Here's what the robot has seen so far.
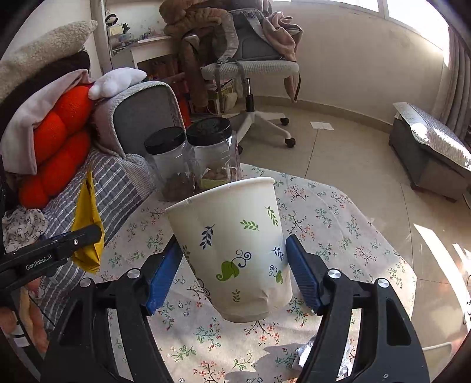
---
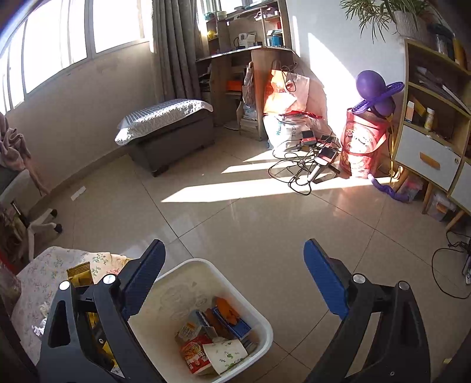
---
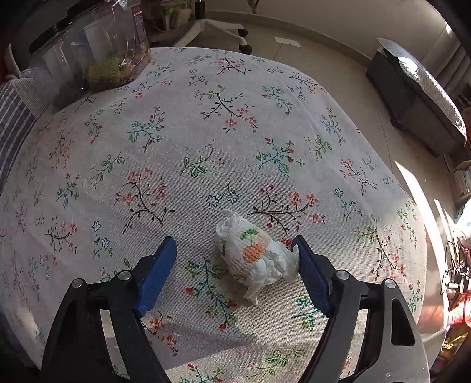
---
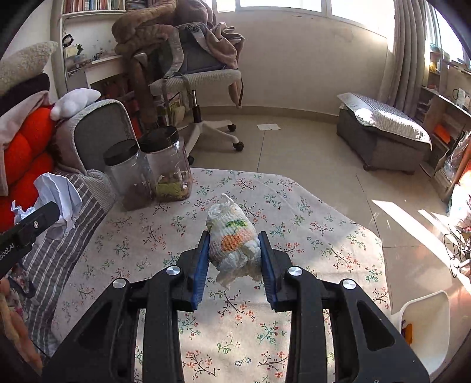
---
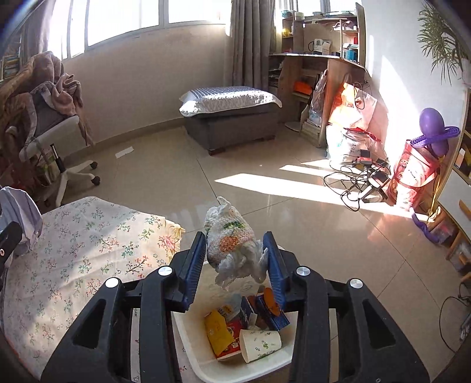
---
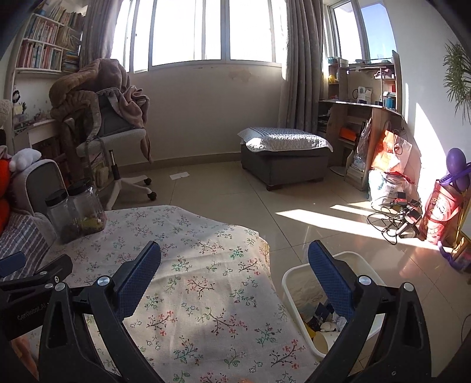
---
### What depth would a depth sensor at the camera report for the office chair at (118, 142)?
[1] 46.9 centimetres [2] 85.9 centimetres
[2]

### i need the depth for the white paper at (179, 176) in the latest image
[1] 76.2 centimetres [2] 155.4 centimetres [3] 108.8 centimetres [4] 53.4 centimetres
[2]

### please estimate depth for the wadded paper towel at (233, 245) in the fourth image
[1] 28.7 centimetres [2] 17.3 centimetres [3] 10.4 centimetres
[3]

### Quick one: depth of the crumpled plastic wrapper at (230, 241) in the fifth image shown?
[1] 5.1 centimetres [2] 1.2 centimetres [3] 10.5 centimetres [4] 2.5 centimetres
[3]

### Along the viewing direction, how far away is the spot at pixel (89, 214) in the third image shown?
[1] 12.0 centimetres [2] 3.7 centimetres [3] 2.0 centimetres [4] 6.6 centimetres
[1]

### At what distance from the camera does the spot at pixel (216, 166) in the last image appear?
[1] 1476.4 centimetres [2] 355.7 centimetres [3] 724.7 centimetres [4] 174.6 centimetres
[4]

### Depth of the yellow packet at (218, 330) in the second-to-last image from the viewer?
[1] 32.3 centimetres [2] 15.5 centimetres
[1]

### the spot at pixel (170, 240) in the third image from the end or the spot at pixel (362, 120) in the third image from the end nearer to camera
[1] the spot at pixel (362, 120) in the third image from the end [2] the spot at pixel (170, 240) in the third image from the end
[2]

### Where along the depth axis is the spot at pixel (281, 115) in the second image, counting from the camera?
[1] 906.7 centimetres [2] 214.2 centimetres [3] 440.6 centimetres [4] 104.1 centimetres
[4]

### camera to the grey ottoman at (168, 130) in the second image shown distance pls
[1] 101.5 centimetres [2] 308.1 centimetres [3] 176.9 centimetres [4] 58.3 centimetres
[1]

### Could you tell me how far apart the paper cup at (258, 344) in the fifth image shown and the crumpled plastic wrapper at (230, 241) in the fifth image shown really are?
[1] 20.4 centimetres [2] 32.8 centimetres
[2]

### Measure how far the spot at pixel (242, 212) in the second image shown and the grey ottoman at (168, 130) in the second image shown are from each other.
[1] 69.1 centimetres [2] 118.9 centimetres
[1]

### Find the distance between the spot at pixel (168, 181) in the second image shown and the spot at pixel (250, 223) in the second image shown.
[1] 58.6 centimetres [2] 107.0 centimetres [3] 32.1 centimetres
[1]

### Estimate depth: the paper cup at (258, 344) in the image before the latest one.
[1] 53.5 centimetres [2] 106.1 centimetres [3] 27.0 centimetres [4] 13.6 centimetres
[3]

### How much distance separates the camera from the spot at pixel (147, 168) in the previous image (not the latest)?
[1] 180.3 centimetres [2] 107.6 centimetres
[2]

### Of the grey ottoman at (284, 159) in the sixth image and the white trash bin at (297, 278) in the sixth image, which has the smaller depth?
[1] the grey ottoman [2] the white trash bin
[2]

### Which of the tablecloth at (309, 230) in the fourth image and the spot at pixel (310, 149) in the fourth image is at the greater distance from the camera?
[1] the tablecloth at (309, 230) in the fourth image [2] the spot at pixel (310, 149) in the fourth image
[2]

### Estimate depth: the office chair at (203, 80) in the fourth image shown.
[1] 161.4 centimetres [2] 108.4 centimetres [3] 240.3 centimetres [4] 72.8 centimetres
[4]

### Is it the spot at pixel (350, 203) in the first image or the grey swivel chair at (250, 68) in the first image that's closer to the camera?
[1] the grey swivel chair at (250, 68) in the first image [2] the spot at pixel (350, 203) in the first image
[2]

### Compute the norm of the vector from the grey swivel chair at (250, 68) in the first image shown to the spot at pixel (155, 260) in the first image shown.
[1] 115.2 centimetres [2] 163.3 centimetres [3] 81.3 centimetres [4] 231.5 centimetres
[3]

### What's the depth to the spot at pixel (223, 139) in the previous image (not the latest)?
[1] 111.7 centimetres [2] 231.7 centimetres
[1]

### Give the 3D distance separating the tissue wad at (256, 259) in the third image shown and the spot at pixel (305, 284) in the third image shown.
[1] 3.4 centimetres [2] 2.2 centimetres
[1]

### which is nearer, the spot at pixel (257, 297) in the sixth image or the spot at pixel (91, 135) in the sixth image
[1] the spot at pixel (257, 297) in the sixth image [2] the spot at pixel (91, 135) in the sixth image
[1]

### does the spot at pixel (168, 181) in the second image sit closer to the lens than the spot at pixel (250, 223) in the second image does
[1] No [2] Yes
[1]

